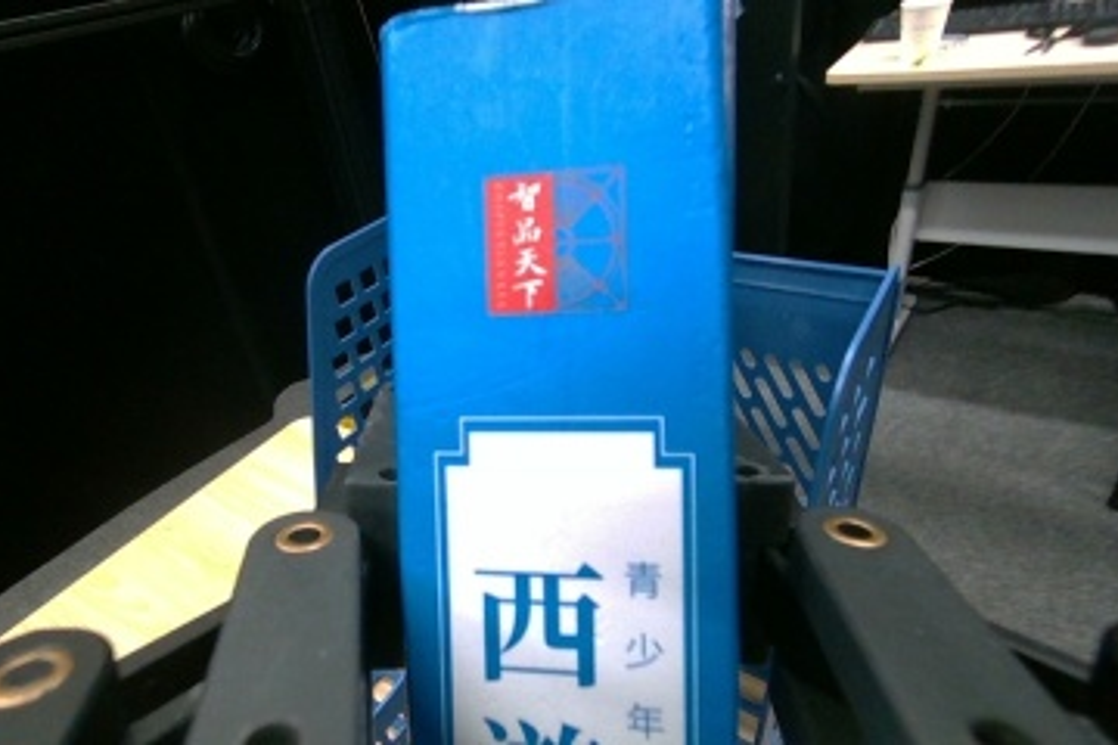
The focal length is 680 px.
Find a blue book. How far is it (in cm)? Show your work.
Pixel: (554, 97)
Endpoints: (399, 378), (728, 367)
Span in the image = √((728 - 399)² + (378 - 367)²) = 329 px
Actual span ≈ 3.2 cm
Distance = focal length × actual span / span in the image = 680 × 3.2 / 329 = 6.6 cm
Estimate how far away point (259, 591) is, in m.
0.063
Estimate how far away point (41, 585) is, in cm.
136.1
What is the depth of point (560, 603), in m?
0.069
